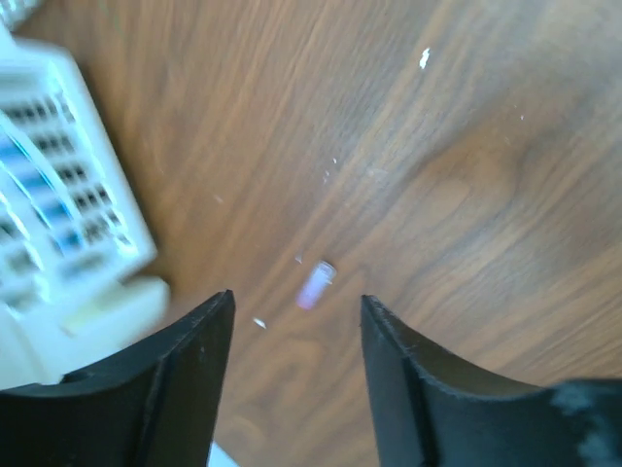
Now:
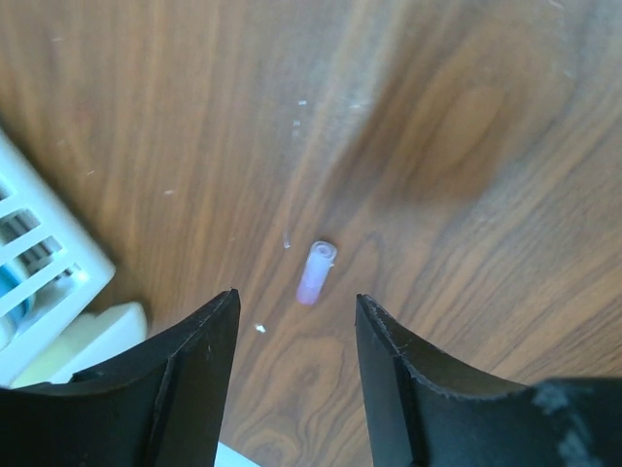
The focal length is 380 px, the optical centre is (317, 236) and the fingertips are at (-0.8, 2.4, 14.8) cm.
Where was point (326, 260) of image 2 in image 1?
[327, 277]
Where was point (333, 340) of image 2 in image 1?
[318, 344]
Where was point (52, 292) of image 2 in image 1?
[100, 259]
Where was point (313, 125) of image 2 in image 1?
[338, 177]
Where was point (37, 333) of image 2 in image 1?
[77, 291]
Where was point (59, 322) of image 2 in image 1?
[97, 286]
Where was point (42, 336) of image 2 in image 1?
[80, 295]
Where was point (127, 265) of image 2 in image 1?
[167, 249]
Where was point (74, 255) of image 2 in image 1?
[127, 232]
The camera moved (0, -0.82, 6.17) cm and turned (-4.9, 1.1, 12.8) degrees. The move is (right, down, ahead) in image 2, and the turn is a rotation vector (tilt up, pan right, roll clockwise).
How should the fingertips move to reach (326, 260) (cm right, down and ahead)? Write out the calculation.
Same point in image 1: (327, 277)
Lens distortion: small
Corrected for the turn = (327, 277) rotated by (4.9, -1.1, -12.8) degrees = (325, 242)
Disparity in y = 242 - 260 = -18 px
Pixels from centre = 242 - 236 = 6 px
Depth = (focal length · move down - pixels from centre · move ahead) / disparity = (380 · (-0.82) - 6 · 6.17) / (-18) = (-311.6 - 37.02) / (-18) = -348.62 / (-18) = 19.4 cm
Right of the camera = (x - centre x) · depth / focal length = (326 - 317) · 19.4 / 380 = 0.5 cm
Down from the camera = (y - centre y) · depth / focal length = (260 - 236) · 19.4 / 380 = 1.2 cm
Offset = (right, down, depth) - fingertips = (0.5, 1.2, 19.4) - (-0.8, 2.4, 14.8) = (1.3, -1.2, 4.6) cm
Is that point where the fingertips would close? no
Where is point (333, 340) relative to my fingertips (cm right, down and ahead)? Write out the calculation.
Same point in image 1: (318, 344)
Lens distortion: small
Corrected for the turn = (318, 344) rotated by (4.9, -1.1, -12.8) degrees = (331, 308)
Disparity in y = 308 - 340 = -32 px
Pixels from centre = 308 - 236 = 72 px
Depth = (focal length · move down - pixels from centre · move ahead) / disparity = (380 · (-0.82) - 72 · 6.17) / (-32) = (-311.6 - 444.24) / (-32) = -755.84 / (-32) = 23.6 cm
Right of the camera = (x - centre x) · depth / focal length = (333 - 317) · 23.6 / 380 = 1.0 cm
Down from the camera = (y - centre y) · depth / focal length = (340 - 236) · 23.6 / 380 = 6.5 cm
Offset = (right, down, depth) - fingertips = (1.0, 6.5, 23.6) - (-0.8, 2.4, 14.8) = (1.8, 4.1, 8.8) cm
Is that point where the fingertips would close? no
